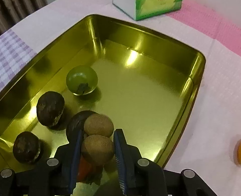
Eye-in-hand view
Need depth of the spot at (214, 128) from the camera. (in mm) 162 mm.
closest to cam between the spot at (166, 62) and the spot at (36, 31)? The spot at (166, 62).
Who is nearer to the camera, the spot at (176, 59) or the spot at (143, 155)? The spot at (143, 155).
Along the viewing direction, how far away is the spot at (59, 160), in mm? 76 mm.
